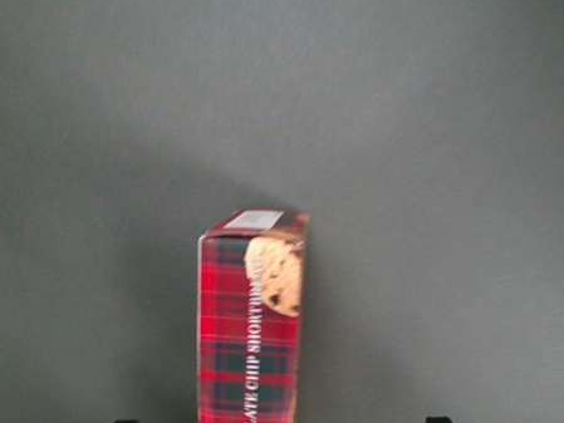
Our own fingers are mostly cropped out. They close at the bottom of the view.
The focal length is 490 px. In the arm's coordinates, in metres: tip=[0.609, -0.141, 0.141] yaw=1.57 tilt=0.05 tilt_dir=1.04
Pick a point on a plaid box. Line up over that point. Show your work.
Plaid box: pixel (250, 382)
Spot straight below the gripper: (281, 373)
Error right in the image ≈ -0.012 m
Error up in the image ≈ -0.003 m
Image right, in the arm's axes = (cos(yaw), sin(yaw)) = (cos(1.57), sin(1.57)) = (0.001, 1.000)
Image up, in the arm's axes = (-sin(yaw), cos(yaw)) = (-1.000, 0.001)
Move = error right * image right + error up * image up = -0.012 * (0.001, 1.000) + (-0.003) * (-1.000, 0.001) = (0.003, -0.012) m
Goal = tip + move = (0.609, -0.141) + (0.003, -0.012) = (0.612, -0.153) m
Distance to move = sqrt(0.003^2 + (-0.012)^2) = 0.012 m
Lined up already (within 0.02 m)? 0.012 < 0.02, so yes
